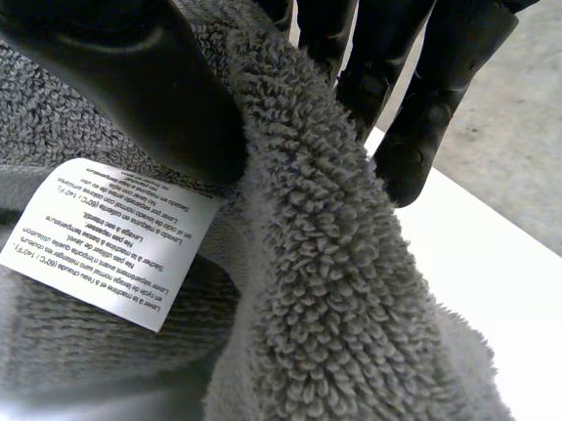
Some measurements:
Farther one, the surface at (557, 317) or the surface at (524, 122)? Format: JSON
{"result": "surface at (524, 122)"}

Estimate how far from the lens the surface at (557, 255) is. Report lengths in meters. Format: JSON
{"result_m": 0.539}

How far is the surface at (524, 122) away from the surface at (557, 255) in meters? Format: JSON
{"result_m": 0.190}

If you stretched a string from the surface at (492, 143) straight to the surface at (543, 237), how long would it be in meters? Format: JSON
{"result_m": 0.151}

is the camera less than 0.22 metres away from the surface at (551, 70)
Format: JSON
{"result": false}

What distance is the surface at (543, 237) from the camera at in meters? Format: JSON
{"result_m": 0.544}

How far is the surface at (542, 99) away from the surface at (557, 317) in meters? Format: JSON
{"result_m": 0.309}

